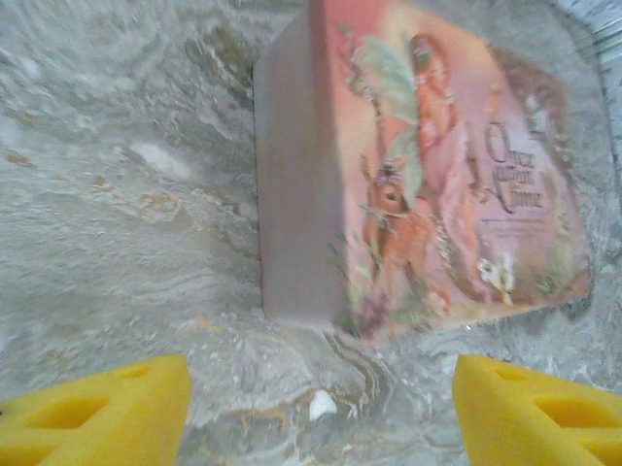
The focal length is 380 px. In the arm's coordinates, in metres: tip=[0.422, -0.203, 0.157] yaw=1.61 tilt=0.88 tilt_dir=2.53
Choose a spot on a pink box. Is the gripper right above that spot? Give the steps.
Pink box: pixel (418, 203)
Spot straight below the gripper: (168, 340)
Error right in the picture ≈ 0.097 m
Error up in the picture ≈ 0.070 m
Picture right, in the arm's axes = (cos(yaw), sin(yaw)) = (cos(1.61), sin(1.61)) = (-0.039, 0.999)
Picture up, in the arm's axes = (-sin(yaw), cos(yaw)) = (-0.999, -0.039)
Move = error right · picture right + error up · picture up = 0.097 · (-0.039, 0.999) + 0.070 · (-0.999, -0.039) = (-0.074, 0.094) m
Target = tip + move = (0.422, -0.203) + (-0.074, 0.094) = (0.348, -0.109) m
Distance to move = √((-0.074)² + 0.094²) = 0.120 m
Lined up (within 0.02 m)? 0.120 ≥ 0.02, so no
